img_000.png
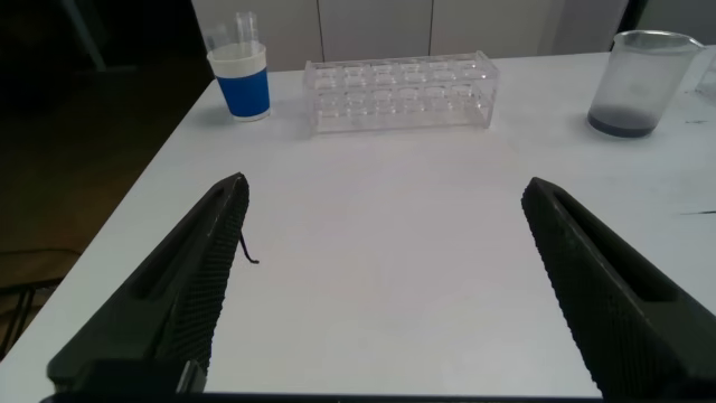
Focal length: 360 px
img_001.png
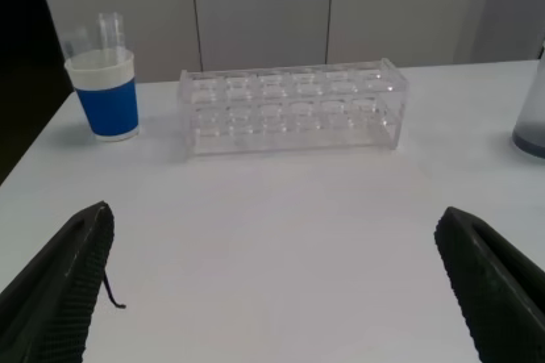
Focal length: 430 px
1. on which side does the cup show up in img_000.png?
left
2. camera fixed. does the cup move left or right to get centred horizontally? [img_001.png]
right
